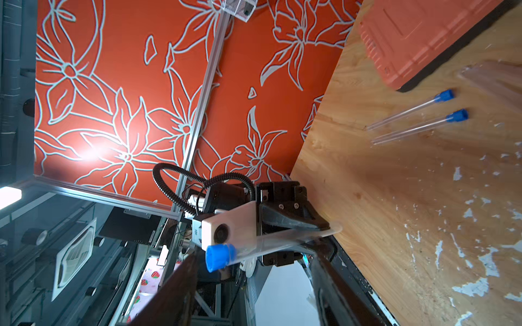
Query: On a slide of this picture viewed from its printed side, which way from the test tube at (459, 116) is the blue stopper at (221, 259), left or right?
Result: left
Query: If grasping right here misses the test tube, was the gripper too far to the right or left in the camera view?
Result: left
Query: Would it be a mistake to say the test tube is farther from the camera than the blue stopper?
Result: no
